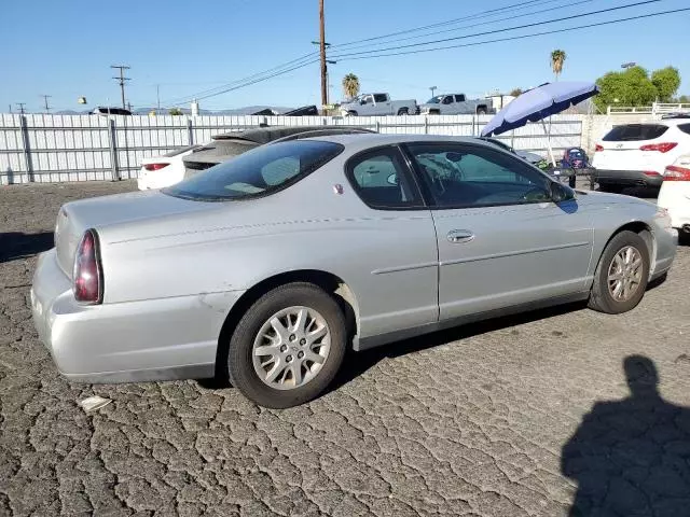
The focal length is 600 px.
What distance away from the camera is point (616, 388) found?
142 inches

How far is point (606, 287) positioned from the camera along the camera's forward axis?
4750mm

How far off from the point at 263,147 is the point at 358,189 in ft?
3.58

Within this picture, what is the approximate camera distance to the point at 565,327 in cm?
464

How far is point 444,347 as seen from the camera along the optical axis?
432cm

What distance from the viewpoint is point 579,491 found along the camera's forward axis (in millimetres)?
2646

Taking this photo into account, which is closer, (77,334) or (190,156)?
(77,334)

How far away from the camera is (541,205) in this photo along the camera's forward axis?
14.0ft

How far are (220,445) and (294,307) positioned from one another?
2.65ft

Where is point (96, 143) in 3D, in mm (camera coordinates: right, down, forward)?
(-7417, -3427, 17922)

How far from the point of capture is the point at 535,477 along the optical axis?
275 centimetres

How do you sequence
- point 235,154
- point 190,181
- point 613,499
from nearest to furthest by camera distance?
point 613,499, point 190,181, point 235,154

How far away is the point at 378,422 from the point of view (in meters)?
3.27

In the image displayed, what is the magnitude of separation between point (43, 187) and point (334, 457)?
15543 millimetres

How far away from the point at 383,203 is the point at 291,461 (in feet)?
5.21

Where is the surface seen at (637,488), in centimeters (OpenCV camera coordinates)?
(130, 102, 266)

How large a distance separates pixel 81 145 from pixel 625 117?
24363mm

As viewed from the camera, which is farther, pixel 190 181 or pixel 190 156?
pixel 190 156

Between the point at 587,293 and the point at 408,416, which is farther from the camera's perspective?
the point at 587,293

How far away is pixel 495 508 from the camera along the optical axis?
2539mm

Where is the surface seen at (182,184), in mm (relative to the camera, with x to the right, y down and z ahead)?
(-1095, -498, 4051)

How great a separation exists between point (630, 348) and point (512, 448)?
171 cm

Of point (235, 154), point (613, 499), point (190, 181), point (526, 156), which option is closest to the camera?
point (613, 499)
